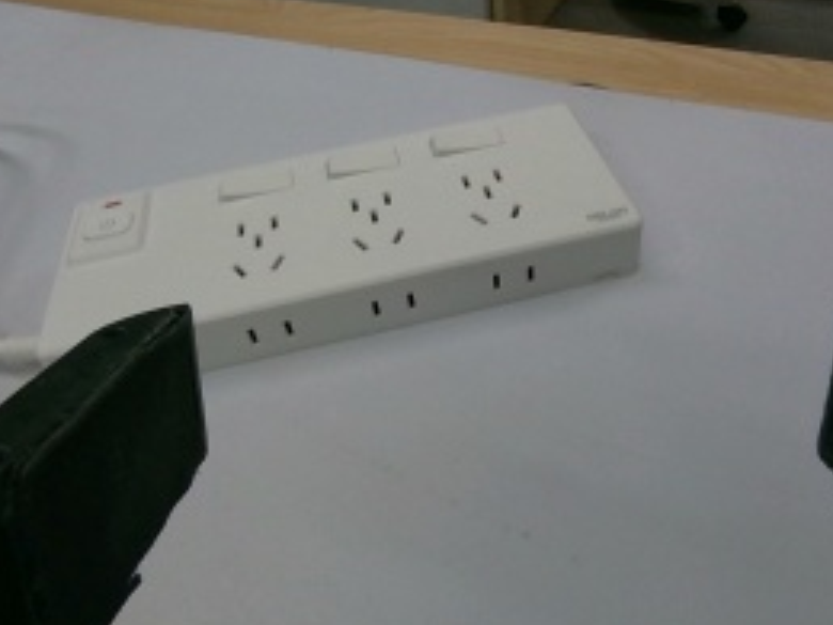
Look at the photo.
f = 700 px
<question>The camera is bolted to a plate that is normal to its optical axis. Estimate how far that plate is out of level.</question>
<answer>43 deg</answer>
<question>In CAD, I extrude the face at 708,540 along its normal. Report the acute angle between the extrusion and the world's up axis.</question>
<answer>0 deg</answer>
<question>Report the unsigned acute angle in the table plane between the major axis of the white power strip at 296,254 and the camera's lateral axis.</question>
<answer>11 deg</answer>
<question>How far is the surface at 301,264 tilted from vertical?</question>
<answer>89 deg</answer>
